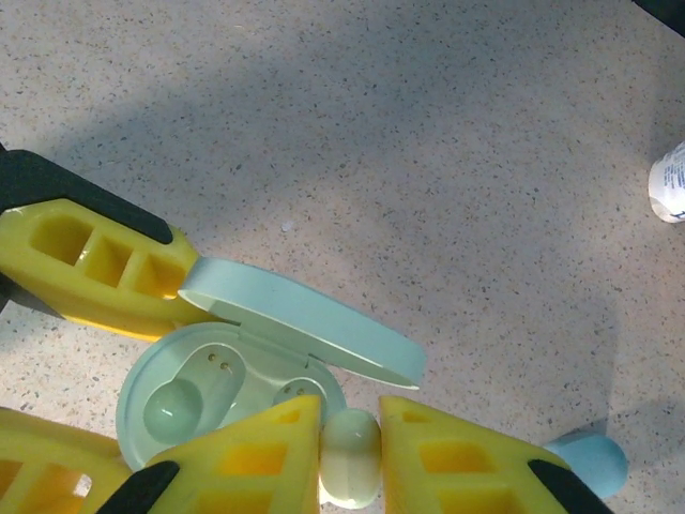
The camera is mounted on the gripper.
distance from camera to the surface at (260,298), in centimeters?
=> 8.1 centimeters
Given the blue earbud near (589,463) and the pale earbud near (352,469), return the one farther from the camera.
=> The blue earbud
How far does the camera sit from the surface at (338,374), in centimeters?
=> 31.1 centimeters
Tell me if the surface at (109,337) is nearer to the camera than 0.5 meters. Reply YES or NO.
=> YES
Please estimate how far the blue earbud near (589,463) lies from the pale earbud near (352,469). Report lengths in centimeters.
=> 28.4 centimeters
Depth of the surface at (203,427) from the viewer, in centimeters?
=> 9.7 centimeters
